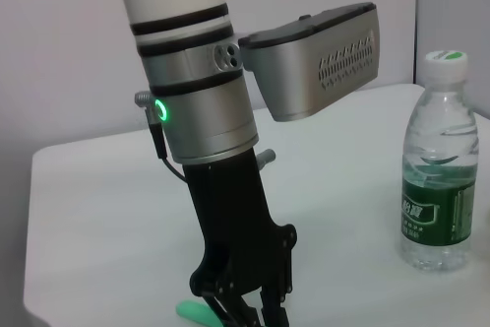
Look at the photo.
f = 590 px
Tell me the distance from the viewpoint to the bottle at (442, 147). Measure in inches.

18.1 in

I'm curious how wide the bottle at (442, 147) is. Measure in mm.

56 mm

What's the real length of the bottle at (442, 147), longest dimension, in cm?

17.9 cm

